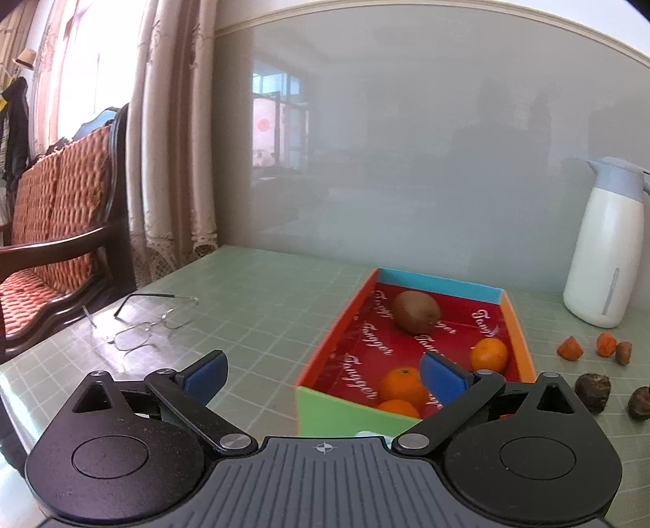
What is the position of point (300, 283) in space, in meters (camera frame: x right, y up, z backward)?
(-0.037, -0.003, -0.463)

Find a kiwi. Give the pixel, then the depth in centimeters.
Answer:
(417, 312), 31.7 centimeters

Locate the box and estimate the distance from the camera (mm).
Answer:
(410, 345), 313 mm

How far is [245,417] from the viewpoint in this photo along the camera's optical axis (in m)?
0.22

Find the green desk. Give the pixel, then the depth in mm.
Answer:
(264,309), 381 mm

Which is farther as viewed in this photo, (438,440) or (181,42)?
(181,42)

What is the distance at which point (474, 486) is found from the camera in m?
0.04

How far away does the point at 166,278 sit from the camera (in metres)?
0.46

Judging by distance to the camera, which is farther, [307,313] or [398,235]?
[398,235]

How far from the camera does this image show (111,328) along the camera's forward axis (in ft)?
1.00

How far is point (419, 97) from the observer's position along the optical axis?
0.44 metres

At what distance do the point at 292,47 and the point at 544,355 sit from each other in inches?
26.75

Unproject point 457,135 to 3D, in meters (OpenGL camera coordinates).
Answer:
(0.226, 0.249, -0.440)

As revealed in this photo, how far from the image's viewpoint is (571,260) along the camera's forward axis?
1.376ft

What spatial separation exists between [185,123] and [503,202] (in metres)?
0.65

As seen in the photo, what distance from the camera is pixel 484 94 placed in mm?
393

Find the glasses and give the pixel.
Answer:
[142, 325]

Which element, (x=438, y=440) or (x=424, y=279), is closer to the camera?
(x=438, y=440)

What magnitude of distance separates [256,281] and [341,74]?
16.07 inches

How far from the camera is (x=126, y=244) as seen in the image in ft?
2.04

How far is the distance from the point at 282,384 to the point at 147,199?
50.7 cm
